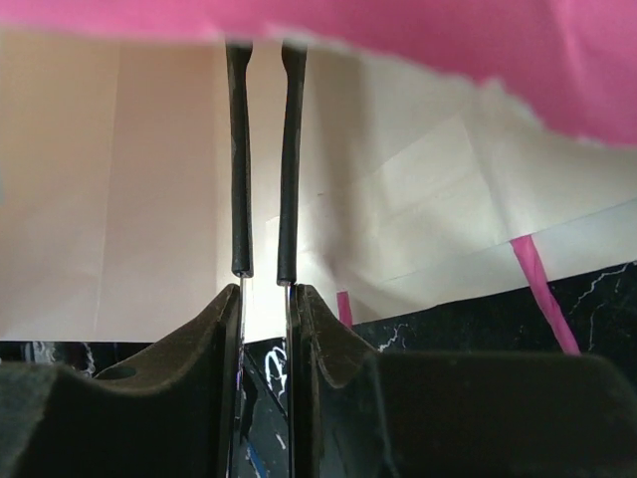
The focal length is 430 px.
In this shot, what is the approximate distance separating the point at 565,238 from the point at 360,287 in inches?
3.49

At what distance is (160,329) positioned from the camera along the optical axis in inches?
7.68

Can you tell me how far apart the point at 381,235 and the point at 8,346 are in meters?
0.275

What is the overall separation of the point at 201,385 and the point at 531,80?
0.113 metres

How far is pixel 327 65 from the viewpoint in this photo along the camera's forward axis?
0.190 m

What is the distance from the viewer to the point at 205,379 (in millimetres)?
93

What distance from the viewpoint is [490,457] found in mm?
31

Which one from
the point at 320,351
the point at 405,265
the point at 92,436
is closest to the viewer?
the point at 92,436

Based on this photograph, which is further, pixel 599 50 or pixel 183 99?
pixel 183 99

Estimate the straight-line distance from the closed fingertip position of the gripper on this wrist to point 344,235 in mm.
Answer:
60

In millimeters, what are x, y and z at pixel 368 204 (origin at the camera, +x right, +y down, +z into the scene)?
(20, -14, 182)

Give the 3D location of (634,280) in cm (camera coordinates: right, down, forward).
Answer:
(7.8, 1.0, 11.1)

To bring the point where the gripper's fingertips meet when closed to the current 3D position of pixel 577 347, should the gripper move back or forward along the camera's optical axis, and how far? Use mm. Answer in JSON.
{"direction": "back", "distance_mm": 26}

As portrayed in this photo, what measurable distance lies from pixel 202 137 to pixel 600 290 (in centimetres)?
16.9

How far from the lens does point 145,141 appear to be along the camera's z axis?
0.642ft

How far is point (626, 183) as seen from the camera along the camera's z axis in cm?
11.0

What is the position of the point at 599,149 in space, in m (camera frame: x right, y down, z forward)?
(0.071, -0.023, 0.113)

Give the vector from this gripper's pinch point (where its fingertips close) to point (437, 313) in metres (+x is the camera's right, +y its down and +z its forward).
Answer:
(0.062, 0.009, 0.014)

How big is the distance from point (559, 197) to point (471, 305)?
0.046 metres

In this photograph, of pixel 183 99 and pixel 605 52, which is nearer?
pixel 605 52

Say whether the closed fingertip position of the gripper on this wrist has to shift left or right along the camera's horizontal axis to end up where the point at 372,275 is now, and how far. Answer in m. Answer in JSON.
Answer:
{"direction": "right", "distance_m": 0.041}

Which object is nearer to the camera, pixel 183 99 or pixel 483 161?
pixel 483 161

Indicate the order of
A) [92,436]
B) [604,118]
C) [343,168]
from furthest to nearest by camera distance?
[343,168] → [604,118] → [92,436]

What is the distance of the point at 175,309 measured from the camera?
0.652ft

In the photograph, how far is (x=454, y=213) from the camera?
0.148m

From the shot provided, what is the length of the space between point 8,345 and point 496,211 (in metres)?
0.320

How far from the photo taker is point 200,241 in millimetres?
203
